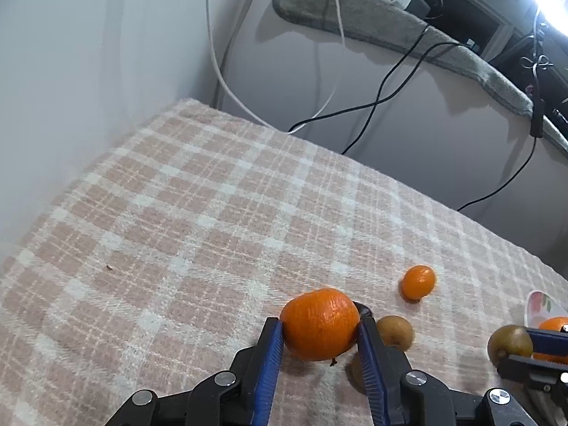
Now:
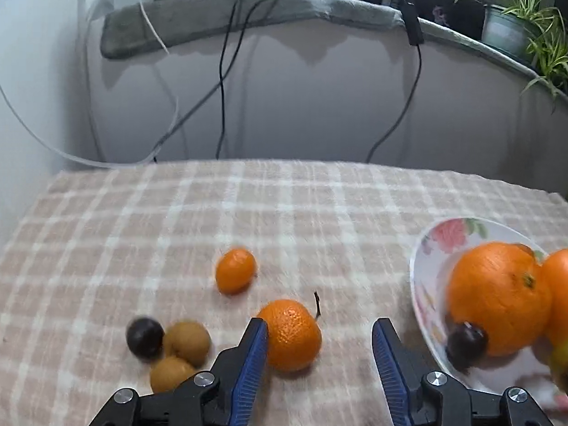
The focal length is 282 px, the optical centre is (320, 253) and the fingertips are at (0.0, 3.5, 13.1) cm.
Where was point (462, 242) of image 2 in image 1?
[538, 310]
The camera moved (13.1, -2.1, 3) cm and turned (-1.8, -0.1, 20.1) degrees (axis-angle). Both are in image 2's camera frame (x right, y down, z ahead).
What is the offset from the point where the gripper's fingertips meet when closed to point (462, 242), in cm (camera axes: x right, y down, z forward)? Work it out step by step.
Match in image 1: (538, 310)
Lens distortion: too large to triangulate
Estimated depth ~ 20.6 cm
Right of the camera ~ 11.4 cm
Down from the camera ~ -0.9 cm
From the fingertips = (right, down, depth) - fingertips = (11.4, -0.9, 20.6) - (0.0, 3.5, 13.1) = (11.4, -4.4, 7.5) cm
Is that point where the fingertips would close? no
